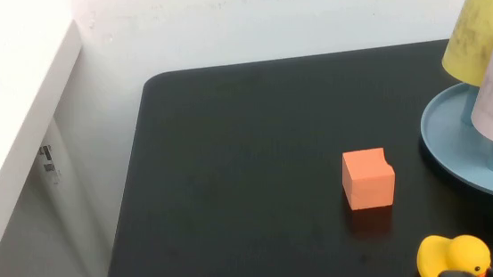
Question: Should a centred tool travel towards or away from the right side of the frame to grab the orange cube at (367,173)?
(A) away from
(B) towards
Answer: (B)

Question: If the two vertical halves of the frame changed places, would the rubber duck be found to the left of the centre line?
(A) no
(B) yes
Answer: (B)

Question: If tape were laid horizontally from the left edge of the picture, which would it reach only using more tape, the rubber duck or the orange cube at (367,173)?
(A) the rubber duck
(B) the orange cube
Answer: (A)

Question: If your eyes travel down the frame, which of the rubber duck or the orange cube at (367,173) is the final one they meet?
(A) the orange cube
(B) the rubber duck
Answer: (B)

